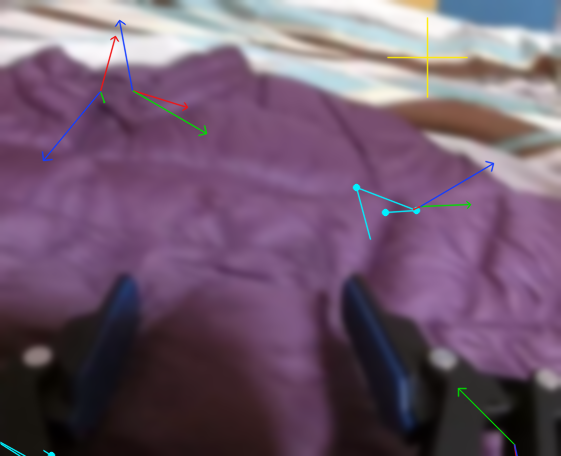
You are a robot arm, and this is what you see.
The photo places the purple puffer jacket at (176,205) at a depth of 17.4 centimetres.
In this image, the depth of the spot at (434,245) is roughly 16.3 centimetres.
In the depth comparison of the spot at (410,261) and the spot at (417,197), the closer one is the spot at (410,261).
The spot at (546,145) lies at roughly 25.3 centimetres from the camera.
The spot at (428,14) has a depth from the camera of 67.5 centimetres.
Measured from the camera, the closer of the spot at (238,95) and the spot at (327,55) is the spot at (238,95).
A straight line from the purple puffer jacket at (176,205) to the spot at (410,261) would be 10.7 centimetres long.
